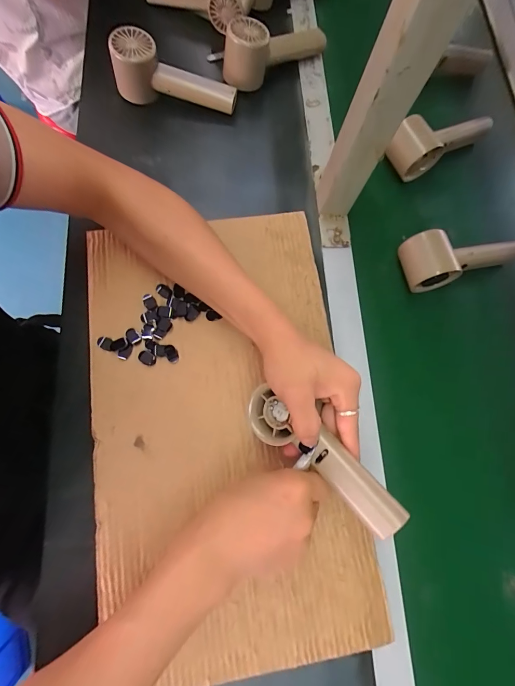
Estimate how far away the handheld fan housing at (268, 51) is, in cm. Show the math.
Edges: (223, 52), (323, 51)
True size ≈ 14.3 cm
Apparent size = √((323 − 223)² + (52 − 51)²) = 100 px
Focal length ≈ 330 px
Distance from the camera = focal length × true size ÷ apparent size = 330 × 14.3 ÷ 100 = 47.2 cm
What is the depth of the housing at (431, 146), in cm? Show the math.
Edges: (397, 173), (489, 116)
True size ≈ 15.5 cm
Apparent size = √((489 − 397)² + (173 − 116)²) = 108 px
Distance from the camera = focal length × true size ÷ apparent size = 330 × 15.5 ÷ 108 = 47.4 cm
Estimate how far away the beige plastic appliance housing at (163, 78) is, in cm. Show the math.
Edges: (109, 34), (232, 114)
True size ≈ 20.3 cm
Apparent size = √((232 − 109)² + (114 − 34)²) = 147 px
Distance from the camera = focal length × true size ÷ apparent size = 330 × 20.3 ÷ 147 = 45.6 cm
